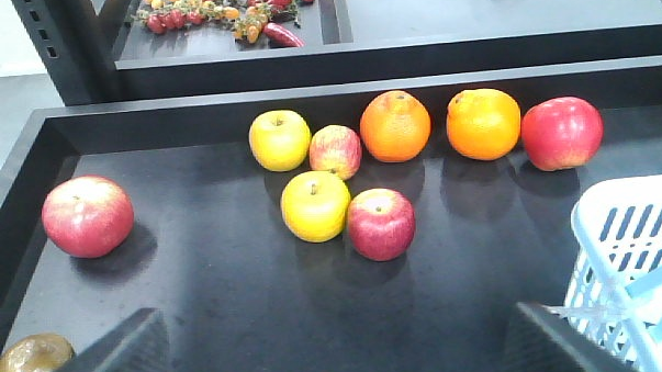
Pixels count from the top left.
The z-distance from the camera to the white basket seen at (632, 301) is 15.1 inches.
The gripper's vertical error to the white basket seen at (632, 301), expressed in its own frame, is 5.2 inches down.
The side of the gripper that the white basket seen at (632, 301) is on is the right.
